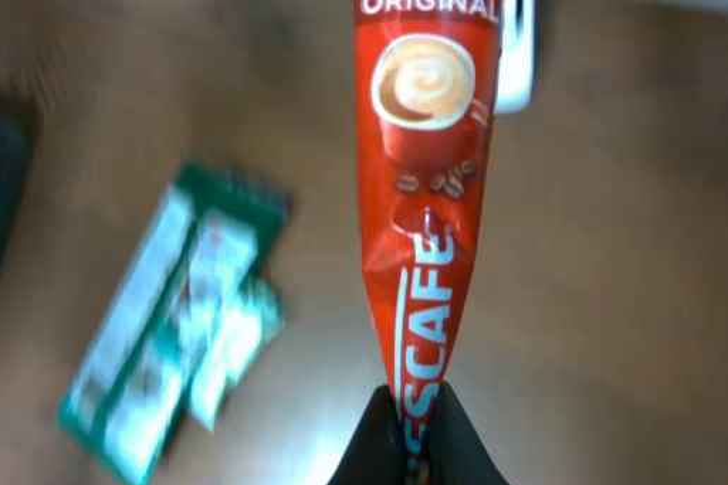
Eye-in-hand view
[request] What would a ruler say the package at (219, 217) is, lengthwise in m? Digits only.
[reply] 0.307
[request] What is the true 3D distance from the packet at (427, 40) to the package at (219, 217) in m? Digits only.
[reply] 0.407
